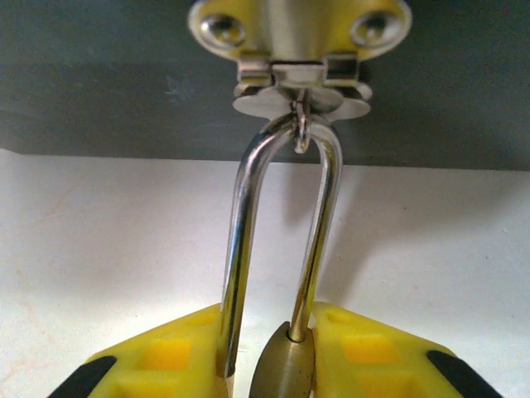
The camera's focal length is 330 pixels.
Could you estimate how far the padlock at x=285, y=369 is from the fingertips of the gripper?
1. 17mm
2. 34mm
1

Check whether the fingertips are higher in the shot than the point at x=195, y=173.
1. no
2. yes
1

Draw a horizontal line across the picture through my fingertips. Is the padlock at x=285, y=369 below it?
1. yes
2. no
1

